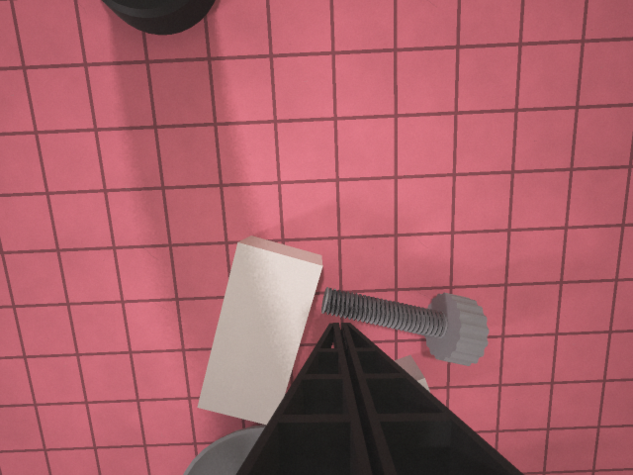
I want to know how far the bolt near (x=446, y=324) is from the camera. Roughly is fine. 0.18 m
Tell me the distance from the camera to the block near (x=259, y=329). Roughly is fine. 0.17 m
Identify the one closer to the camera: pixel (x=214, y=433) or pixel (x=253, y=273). pixel (x=253, y=273)
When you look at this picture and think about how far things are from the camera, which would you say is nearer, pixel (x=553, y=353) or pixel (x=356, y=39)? pixel (x=356, y=39)
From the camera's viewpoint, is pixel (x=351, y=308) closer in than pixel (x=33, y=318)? yes
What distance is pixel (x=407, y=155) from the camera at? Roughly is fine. 0.19 m
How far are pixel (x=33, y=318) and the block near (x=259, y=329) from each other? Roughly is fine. 0.20 m
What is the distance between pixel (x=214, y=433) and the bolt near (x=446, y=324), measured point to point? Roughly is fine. 0.22 m
